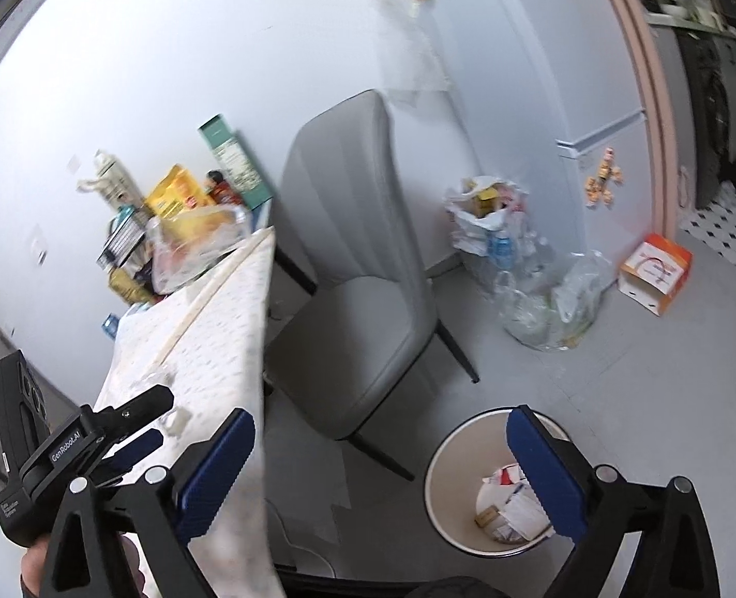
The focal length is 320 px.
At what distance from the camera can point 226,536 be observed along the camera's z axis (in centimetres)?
17.8

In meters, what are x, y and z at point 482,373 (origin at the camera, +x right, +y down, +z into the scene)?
(0.382, 0.246, 0.990)

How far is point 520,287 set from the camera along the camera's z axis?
2.861 feet

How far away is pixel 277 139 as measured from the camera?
0.973 metres

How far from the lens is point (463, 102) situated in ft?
2.970

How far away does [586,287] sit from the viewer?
2.385 ft

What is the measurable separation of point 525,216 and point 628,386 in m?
0.651

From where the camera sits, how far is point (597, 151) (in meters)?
0.623

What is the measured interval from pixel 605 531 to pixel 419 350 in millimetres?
653

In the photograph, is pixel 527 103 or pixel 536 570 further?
pixel 527 103

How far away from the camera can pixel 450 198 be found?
3.674 feet

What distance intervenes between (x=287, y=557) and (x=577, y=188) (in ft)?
4.820

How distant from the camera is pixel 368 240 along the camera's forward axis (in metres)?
0.819

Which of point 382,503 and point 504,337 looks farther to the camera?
point 504,337

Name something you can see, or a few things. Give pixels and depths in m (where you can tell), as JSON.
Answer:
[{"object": "bin", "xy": [441, 459], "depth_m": 0.469}, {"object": "grey chair", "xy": [357, 299], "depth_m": 0.857}, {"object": "orange-white box", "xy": [656, 270]}]

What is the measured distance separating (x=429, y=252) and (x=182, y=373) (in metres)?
1.110

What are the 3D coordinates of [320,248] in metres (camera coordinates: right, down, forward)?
(-0.138, -0.150, 0.919)

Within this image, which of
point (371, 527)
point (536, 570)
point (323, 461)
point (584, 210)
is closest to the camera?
point (536, 570)
